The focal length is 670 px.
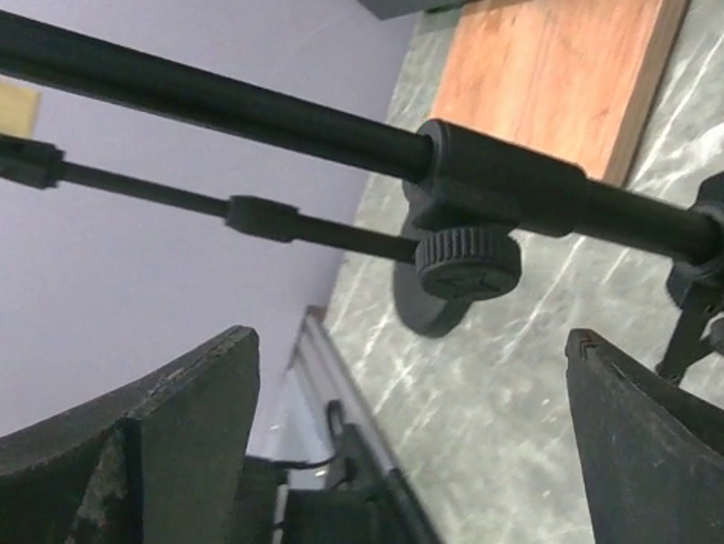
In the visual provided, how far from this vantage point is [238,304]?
0.696 metres

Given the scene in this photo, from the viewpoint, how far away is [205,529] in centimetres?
11.8

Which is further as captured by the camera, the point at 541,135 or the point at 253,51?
the point at 253,51

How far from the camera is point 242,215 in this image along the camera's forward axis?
15.85 inches

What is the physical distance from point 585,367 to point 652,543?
0.043 m

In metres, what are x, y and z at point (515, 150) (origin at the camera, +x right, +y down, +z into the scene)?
(0.033, -0.026, 0.142)

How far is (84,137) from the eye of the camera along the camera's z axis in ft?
1.976

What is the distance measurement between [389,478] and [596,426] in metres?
0.376

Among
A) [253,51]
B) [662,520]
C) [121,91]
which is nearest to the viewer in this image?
[662,520]

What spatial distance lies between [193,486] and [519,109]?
0.320 meters

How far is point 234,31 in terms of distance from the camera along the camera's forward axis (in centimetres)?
60.2

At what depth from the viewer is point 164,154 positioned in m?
0.624

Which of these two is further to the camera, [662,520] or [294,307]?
[294,307]

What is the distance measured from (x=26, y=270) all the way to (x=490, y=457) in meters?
0.466

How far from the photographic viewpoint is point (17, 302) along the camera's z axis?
25.06 inches

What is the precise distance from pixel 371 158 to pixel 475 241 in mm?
27

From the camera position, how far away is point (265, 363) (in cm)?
72.9

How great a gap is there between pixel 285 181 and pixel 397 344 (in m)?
0.231

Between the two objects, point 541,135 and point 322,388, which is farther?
point 322,388

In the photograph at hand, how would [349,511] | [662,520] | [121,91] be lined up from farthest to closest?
[349,511]
[121,91]
[662,520]

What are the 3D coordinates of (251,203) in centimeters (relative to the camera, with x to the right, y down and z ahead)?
(-6.5, -4.1, 40.5)

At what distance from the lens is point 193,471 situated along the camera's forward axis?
11.3cm

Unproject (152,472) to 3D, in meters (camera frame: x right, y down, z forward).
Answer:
(-0.029, 0.028, 0.098)
